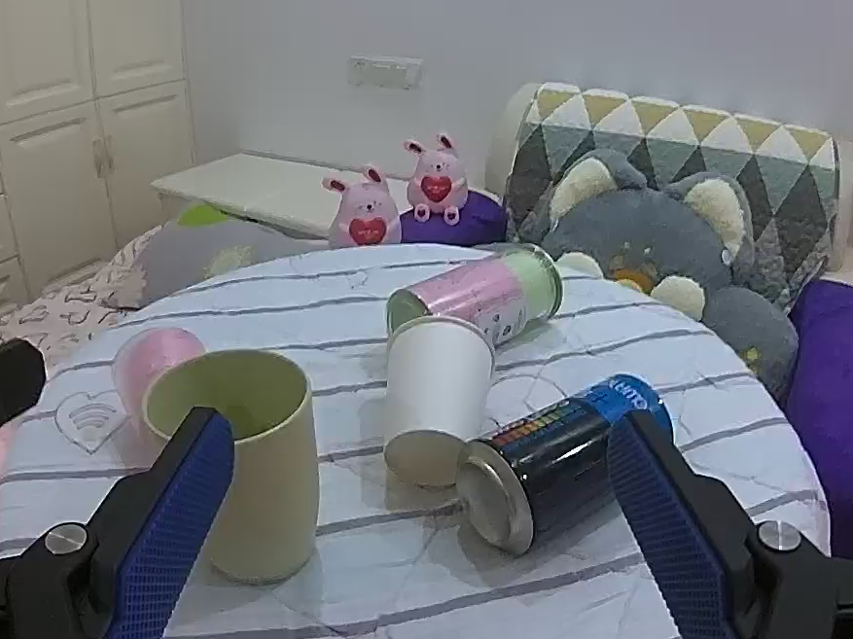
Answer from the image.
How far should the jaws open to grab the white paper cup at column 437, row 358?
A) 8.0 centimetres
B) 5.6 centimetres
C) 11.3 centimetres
B
